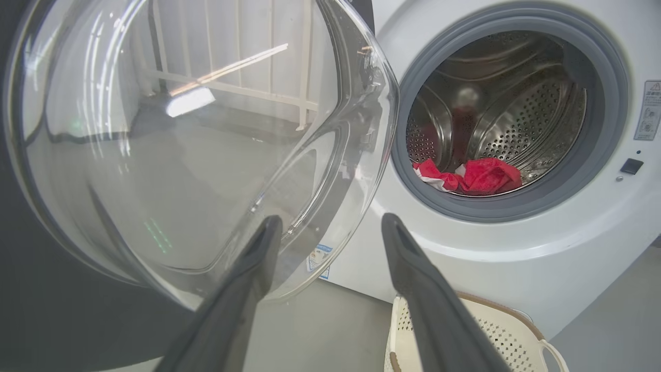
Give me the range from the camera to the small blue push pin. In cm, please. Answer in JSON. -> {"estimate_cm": null}
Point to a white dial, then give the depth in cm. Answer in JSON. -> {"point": null, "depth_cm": null}
